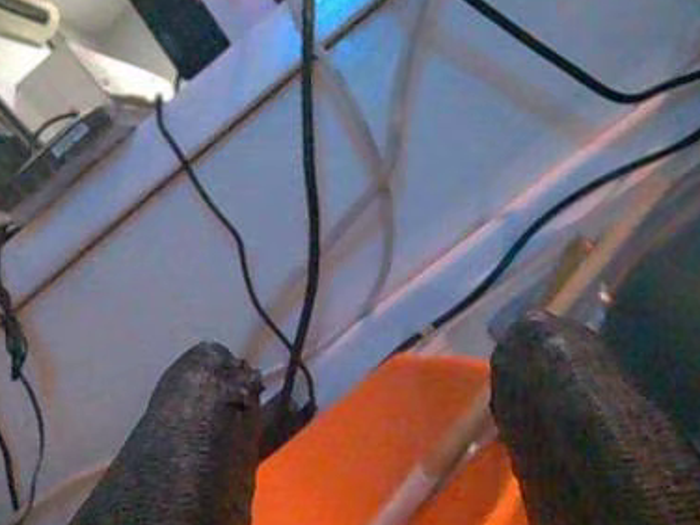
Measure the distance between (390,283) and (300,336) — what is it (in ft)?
0.293

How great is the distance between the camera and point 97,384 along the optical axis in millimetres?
534

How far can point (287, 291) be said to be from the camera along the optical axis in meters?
0.515

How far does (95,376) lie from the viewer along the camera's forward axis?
533 mm

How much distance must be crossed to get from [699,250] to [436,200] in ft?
0.555

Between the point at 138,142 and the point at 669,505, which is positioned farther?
the point at 138,142

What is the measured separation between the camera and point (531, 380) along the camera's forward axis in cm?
9.1

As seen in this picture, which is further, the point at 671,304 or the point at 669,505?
the point at 671,304

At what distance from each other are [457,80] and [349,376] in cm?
21.2

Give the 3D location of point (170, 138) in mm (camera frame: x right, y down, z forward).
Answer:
(-115, -78, 487)

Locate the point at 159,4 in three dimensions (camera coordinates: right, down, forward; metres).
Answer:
(-0.135, -0.181, 0.544)

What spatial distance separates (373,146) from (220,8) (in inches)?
5.82

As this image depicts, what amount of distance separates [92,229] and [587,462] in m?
0.476

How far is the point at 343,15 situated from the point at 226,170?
0.407 ft

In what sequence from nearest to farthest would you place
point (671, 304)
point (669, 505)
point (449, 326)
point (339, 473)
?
point (669, 505), point (339, 473), point (671, 304), point (449, 326)

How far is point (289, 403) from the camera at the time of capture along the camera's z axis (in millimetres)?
509

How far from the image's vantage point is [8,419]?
540 millimetres

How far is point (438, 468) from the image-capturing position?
0.240m

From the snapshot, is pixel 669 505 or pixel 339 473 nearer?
pixel 669 505

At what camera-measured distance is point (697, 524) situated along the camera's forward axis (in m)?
0.062

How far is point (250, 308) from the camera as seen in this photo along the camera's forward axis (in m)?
0.519

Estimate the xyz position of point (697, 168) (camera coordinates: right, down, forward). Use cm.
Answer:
(20.6, -5.5, 45.8)

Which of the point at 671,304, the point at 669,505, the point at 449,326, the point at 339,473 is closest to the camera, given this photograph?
the point at 669,505
